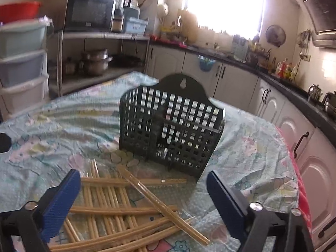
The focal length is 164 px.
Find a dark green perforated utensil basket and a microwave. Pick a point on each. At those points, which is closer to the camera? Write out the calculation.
Dark green perforated utensil basket: pixel (169, 134), depth ≈ 27.6 cm
Microwave: pixel (89, 11), depth ≈ 81.7 cm
Compare the depths: 27.6 < 81.7
Answer: dark green perforated utensil basket
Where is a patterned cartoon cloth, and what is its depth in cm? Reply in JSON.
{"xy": [252, 166], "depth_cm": 32.5}
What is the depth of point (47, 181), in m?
0.23
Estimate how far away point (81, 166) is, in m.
0.27
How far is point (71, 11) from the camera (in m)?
0.72
